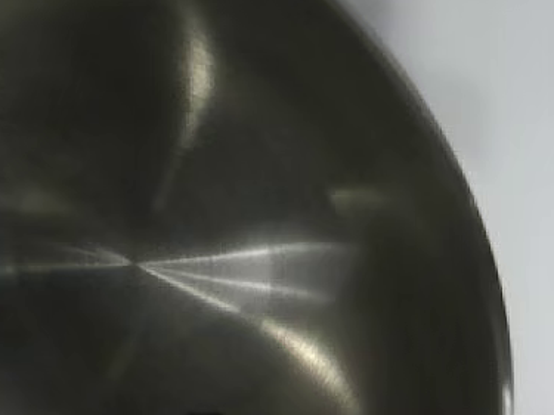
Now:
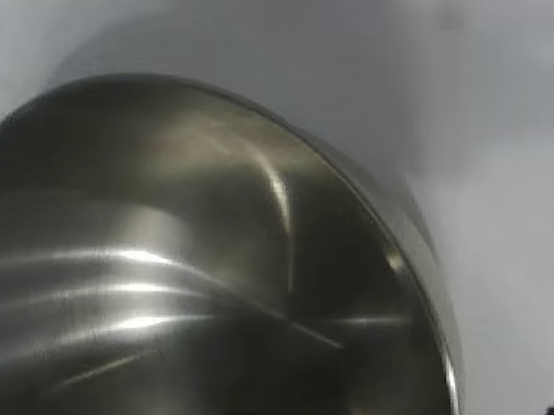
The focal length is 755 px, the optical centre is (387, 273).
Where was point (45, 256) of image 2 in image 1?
out of view
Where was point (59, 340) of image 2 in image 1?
out of view
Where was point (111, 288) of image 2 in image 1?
out of view
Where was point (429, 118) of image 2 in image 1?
out of view
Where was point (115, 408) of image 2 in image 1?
out of view
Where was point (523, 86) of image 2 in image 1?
out of view
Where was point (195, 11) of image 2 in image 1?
out of view
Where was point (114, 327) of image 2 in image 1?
out of view
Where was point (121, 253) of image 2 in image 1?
out of view
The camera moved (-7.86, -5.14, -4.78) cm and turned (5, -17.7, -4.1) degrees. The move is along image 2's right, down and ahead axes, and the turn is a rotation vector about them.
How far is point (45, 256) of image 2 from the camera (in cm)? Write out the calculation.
Match in image 1: out of view, so can't triangulate
Depth ≈ 27.2 cm
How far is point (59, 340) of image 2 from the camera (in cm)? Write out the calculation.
Match in image 1: out of view, so can't triangulate
Depth ≈ 28.0 cm
